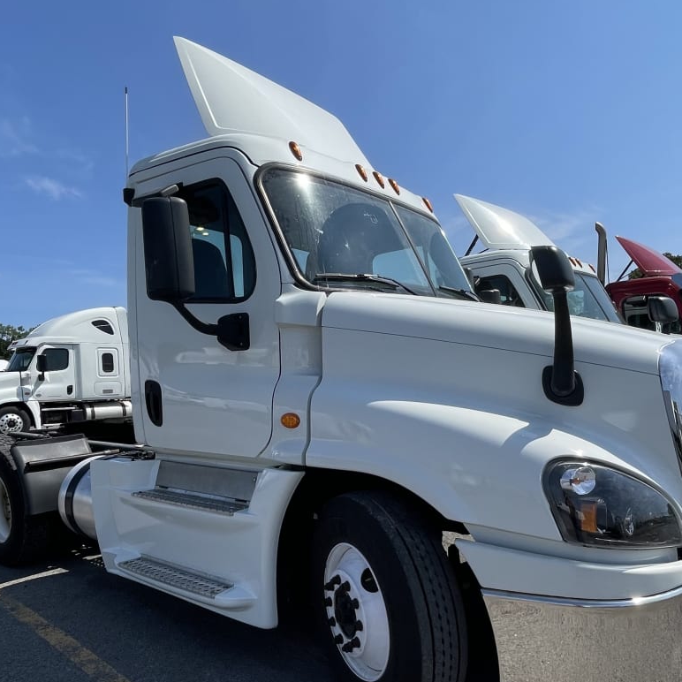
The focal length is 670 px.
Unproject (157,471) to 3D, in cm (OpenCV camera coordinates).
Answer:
(-107, 77, 391)

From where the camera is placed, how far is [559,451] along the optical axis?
7.44 ft

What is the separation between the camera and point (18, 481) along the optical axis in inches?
204

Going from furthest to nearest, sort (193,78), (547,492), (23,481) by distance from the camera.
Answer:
(23,481)
(193,78)
(547,492)

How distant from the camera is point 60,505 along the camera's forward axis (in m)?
4.98

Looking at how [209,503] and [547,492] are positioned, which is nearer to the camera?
[547,492]

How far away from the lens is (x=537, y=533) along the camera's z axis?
2234 millimetres

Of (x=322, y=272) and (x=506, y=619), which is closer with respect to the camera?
(x=506, y=619)

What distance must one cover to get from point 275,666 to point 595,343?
2.29 metres

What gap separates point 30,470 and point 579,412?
4385 mm

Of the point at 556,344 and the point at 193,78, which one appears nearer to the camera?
the point at 556,344

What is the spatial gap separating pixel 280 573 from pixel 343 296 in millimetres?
1391

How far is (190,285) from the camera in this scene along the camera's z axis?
3.09 m

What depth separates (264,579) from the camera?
2.99 m

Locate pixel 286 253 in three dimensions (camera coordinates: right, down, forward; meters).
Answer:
(-0.25, -0.41, 3.26)

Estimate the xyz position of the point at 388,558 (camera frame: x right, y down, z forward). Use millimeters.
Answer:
(184, 847, 2534)

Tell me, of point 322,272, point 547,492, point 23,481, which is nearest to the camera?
point 547,492

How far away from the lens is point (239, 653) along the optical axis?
3.55 meters

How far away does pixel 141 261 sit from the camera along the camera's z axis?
403 cm

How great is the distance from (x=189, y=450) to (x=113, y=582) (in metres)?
1.95

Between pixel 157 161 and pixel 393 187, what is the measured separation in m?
1.38

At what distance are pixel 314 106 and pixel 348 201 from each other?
130 cm

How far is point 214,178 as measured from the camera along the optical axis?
358 centimetres
